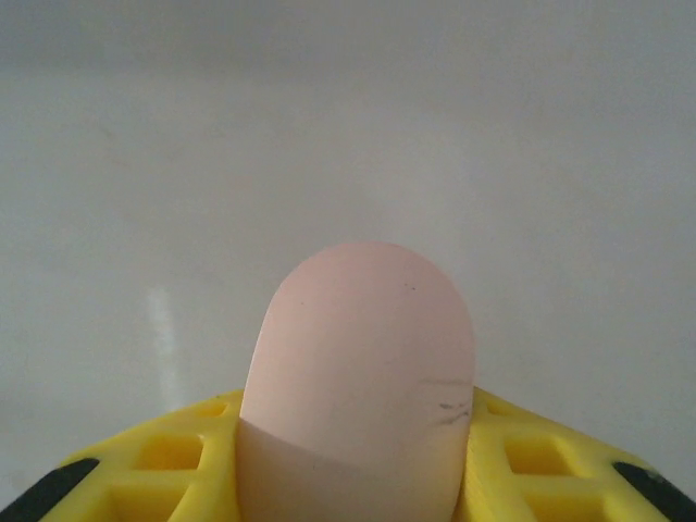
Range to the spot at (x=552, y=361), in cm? Approx. 12.3 cm.
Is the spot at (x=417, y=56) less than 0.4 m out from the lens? Yes.
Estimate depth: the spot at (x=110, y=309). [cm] Approx. 14.1 cm.
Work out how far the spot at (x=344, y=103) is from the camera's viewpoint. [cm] Approx. 16.0 cm.
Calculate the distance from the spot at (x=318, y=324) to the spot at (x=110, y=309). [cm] Approx. 9.7 cm.
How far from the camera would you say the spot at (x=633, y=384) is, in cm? Approx. 11.9 cm.
